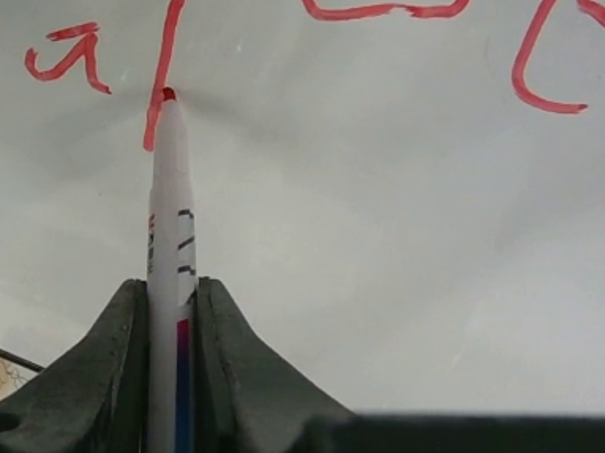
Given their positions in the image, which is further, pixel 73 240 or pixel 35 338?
pixel 35 338

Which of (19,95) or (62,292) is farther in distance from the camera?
(62,292)

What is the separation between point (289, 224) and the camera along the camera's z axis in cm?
20.6

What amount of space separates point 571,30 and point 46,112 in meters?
0.13

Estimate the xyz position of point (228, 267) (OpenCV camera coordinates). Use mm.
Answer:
(-25, 13, 224)

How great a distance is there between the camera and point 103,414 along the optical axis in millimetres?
75

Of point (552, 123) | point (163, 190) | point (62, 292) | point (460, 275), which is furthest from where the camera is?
point (62, 292)

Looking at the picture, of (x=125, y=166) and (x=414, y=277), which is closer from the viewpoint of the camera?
(x=125, y=166)

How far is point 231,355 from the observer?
99 millimetres

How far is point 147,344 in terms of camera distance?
0.383ft

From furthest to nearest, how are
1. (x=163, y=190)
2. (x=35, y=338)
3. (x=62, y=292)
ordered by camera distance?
1. (x=35, y=338)
2. (x=62, y=292)
3. (x=163, y=190)

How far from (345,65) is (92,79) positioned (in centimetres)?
6.4

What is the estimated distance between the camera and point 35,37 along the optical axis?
16.0cm

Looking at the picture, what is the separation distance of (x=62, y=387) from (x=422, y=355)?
0.18 metres

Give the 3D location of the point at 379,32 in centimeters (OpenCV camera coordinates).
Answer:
(1.6, -4.3, 15.6)

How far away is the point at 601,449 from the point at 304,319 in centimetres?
20.7

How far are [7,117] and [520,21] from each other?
132 mm

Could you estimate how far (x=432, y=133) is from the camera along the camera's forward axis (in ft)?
0.58

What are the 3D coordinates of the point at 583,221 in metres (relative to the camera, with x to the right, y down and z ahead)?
(0.073, -0.001, 0.197)

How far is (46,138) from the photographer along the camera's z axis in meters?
0.19

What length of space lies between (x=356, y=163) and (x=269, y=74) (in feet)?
0.12

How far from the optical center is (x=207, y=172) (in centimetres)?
19.2

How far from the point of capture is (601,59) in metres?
0.16
